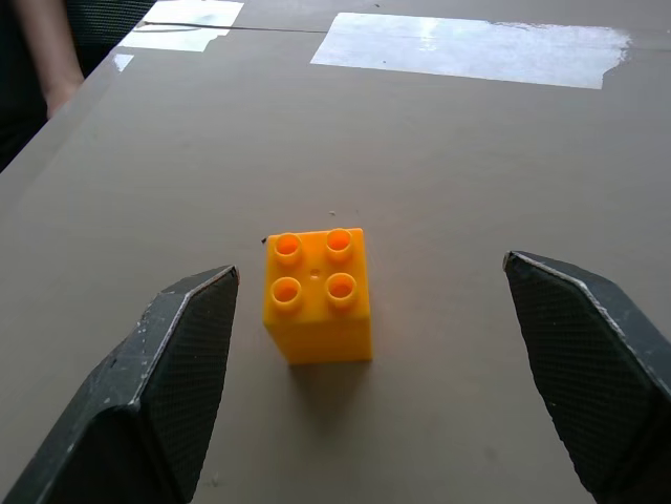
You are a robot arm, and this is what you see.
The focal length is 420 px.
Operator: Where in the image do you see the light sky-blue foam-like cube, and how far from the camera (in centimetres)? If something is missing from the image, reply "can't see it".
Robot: can't see it
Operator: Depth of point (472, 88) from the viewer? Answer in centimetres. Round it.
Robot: 24 cm
